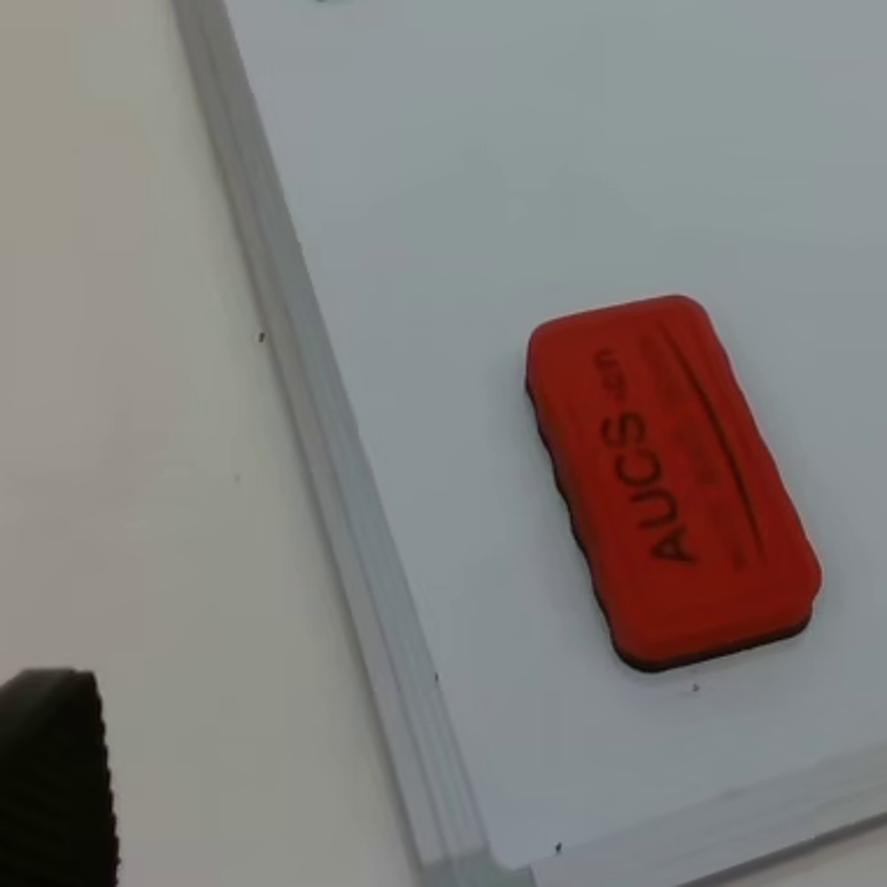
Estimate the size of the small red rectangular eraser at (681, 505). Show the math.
Physical span ≈ 9.4 cm
Edge pixels: (614, 308), (731, 651)
Apparent span = sqrt((731 - 614)^2 + (651 - 308)^2) = 362 px
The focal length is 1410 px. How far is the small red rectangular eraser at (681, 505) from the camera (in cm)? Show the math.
Depth = focal length * physical span / apparent span = 1410 * 9.4 / 362 = 36.6 cm
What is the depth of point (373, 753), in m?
0.325
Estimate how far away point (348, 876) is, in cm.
30.9
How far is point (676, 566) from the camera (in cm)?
33.5
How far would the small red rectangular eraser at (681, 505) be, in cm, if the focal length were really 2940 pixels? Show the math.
Depth = focal length * physical span / apparent span = 2940 * 9.4 / 362 = 76.3 cm
